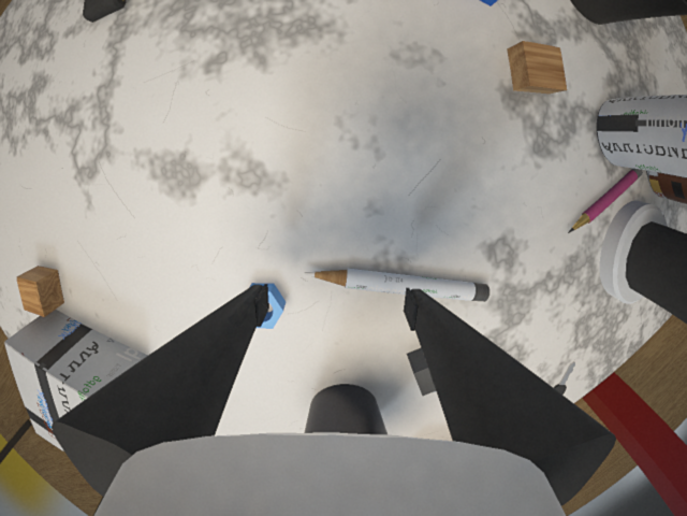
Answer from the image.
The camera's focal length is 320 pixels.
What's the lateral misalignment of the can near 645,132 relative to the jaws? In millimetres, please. Right 191mm
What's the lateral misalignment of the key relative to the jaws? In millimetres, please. Right 218mm
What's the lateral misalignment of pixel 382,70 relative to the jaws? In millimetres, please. Right 26mm
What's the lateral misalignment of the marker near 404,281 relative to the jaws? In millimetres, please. Right 40mm
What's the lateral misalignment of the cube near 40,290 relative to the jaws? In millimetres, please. Left 233mm
